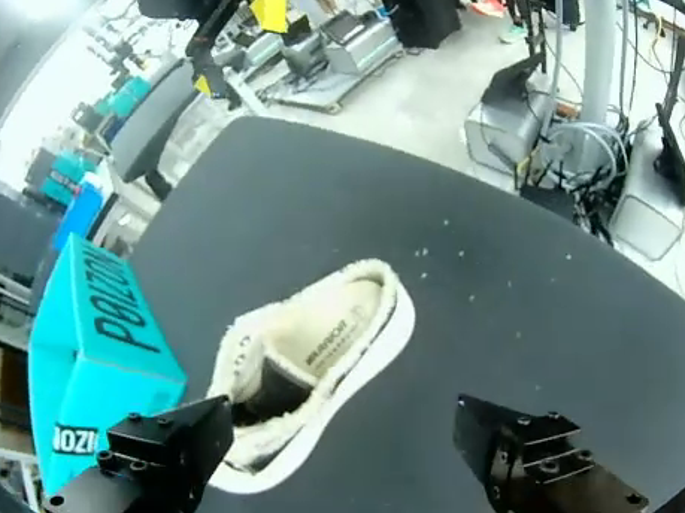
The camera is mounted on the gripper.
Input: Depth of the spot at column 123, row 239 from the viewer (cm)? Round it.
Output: Around 145 cm.
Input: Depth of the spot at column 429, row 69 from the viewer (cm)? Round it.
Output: Around 161 cm.
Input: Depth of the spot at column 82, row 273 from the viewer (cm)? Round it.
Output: Around 37 cm.
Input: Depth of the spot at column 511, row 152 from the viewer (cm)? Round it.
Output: Around 88 cm.
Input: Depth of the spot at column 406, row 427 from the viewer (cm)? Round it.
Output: Around 23 cm.
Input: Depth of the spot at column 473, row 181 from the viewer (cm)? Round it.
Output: Around 31 cm.
